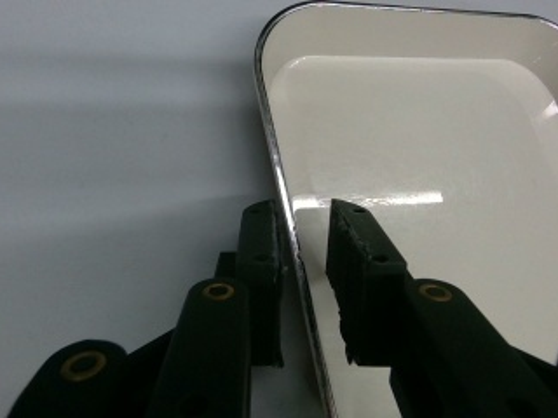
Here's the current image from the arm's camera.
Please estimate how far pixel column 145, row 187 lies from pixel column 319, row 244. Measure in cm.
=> 5.4
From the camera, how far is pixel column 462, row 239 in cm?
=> 13.8
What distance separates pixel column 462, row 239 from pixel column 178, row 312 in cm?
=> 10.2
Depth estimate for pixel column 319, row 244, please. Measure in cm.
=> 10.6
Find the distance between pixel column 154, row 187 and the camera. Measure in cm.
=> 11.2
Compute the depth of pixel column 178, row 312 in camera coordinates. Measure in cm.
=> 10.4
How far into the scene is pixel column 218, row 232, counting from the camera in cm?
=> 11.3
